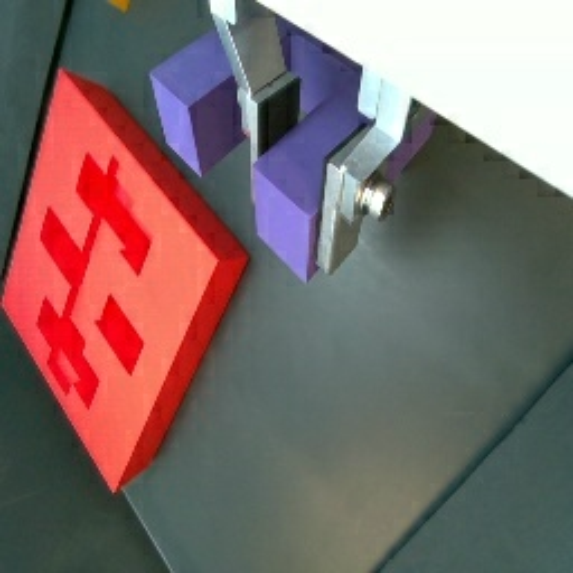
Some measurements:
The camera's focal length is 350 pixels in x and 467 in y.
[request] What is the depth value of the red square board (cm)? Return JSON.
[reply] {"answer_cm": 32.7}
